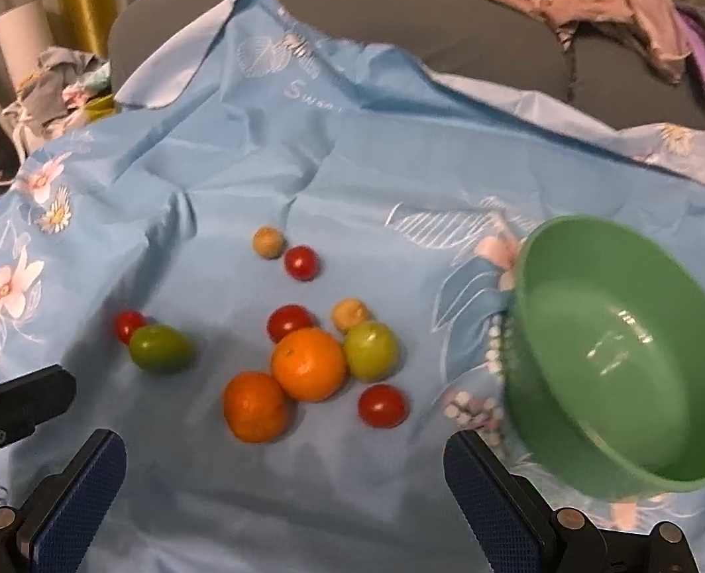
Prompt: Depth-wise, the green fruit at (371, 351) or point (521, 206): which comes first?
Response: The green fruit at (371, 351) is nearer the lens.

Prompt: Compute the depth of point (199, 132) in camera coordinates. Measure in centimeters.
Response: Maybe 48.3 cm.

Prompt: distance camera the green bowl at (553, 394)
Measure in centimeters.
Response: It's about 17.7 cm away.

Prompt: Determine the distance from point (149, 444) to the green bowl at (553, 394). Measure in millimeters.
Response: approx 237 mm

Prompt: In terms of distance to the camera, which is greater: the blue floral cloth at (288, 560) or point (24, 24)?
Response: Point (24, 24), it's more distant.

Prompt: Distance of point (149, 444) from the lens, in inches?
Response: About 8.8 in from the camera.

